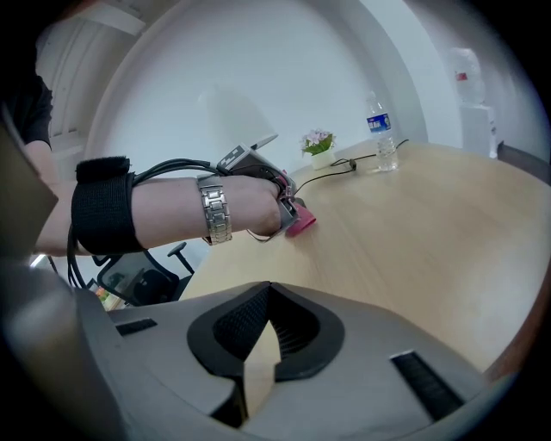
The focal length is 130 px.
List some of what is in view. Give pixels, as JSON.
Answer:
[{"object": "black strap", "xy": [101, 207]}]

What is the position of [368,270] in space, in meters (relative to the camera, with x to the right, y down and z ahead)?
(0.126, 0.071, 0.142)

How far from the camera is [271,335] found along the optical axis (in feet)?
0.431

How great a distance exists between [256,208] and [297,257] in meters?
0.139

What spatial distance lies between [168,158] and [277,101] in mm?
1008

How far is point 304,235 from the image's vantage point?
274mm

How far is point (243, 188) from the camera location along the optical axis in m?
0.138

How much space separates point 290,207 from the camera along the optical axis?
0.198 meters

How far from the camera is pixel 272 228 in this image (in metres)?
0.176

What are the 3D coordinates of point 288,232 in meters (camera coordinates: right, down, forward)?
(0.037, 0.037, 0.310)

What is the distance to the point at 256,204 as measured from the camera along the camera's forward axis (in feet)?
0.460

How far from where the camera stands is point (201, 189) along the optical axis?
0.109m

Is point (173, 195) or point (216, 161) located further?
point (216, 161)

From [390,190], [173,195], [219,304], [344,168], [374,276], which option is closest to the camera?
[219,304]

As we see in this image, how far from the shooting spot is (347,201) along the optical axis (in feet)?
0.974

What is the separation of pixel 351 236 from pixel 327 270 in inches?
3.04

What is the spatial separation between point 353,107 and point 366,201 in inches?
35.23

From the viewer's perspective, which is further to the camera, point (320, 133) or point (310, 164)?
point (310, 164)
